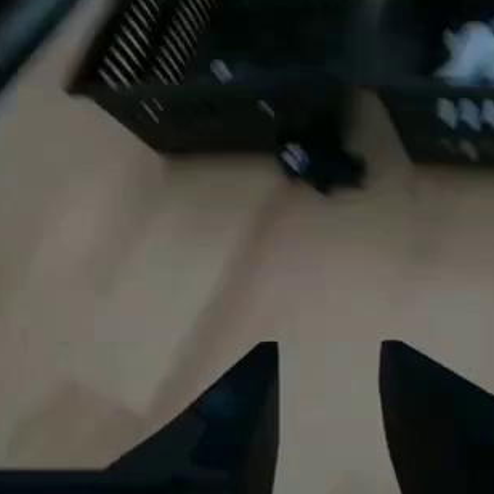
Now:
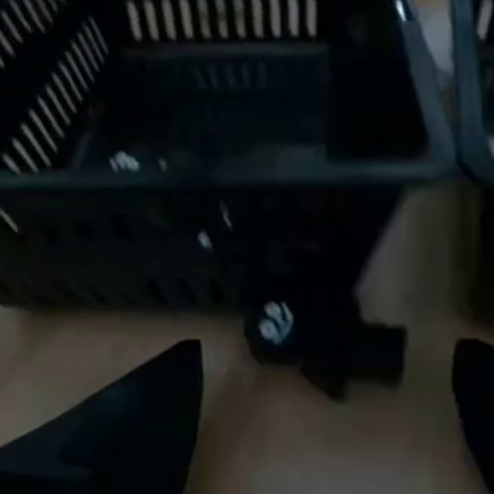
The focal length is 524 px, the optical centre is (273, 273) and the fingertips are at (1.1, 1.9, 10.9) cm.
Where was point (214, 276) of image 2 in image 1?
[260, 129]
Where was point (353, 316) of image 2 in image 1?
[338, 152]
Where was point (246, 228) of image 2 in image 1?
[276, 106]
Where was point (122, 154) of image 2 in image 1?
[216, 60]
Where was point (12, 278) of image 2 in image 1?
[164, 139]
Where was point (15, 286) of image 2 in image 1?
[166, 143]
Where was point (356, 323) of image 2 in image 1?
[339, 155]
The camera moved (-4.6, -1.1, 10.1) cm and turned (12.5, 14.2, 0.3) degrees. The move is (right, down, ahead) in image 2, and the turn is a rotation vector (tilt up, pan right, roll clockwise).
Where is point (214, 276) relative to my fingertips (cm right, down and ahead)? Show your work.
Match in image 1: (260, 129)
Lens distortion: small
Without the rotation = (260, 129) rotated by (-12.5, -14.2, -0.3) degrees = (128, 245)
Shift in x = 128 - 214 = -86 px
Pixels from centre = 128 - 273 = -145 px
Depth = (focal length × move right - pixels from centre × move ahead) / shift = (524 × (-4.6) - (-145) × 10.1) / (-86) = (-2410.4 - (-1464.5)) / (-86) = -945.9 / (-86) = 11.0 cm
Right of the camera = (x - centre x) × depth / focal length = (214 - 273) × 11.0 / 524 = -1.2 cm
Down from the camera = (y - centre y) × depth / focal length = (276 - 273) × 11.0 / 524 = 0.1 cm
From the fingertips = (right, down, depth) - fingertips = (-1.2, 0.1, 11.0) - (1.1, 1.9, 10.9) = (-2.3, -1.8, 0.1) cm
Between the fingers? maybe
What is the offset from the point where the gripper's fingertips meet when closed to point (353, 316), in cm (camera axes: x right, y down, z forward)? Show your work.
Match in image 1: (338, 152)
Lens distortion: small
Without the rotation = (338, 152) rotated by (-12.5, -14.2, -0.3) degrees = (207, 269)
Shift in x = 207 - 353 = -146 px
Pixels from centre = 207 - 273 = -66 px
Depth = (focal length × move right - pixels from centre × move ahead) / shift = (524 × (-4.6) - (-66) × 10.1) / (-146) = (-2410.4 - (-666.6)) / (-146) = -1743.8 / (-146) = 11.9 cm
Right of the camera = (x - centre x) × depth / focal length = (353 - 273) × 11.9 / 524 = 1.8 cm
Down from the camera = (y - centre y) × depth / focal length = (316 - 273) × 11.9 / 524 = 1.0 cm
From the fingertips = (right, down, depth) - fingertips = (1.8, 1.0, 11.9) - (1.1, 1.9, 10.9) = (0.7, -0.9, 1.0) cm
Between the fingers? maybe
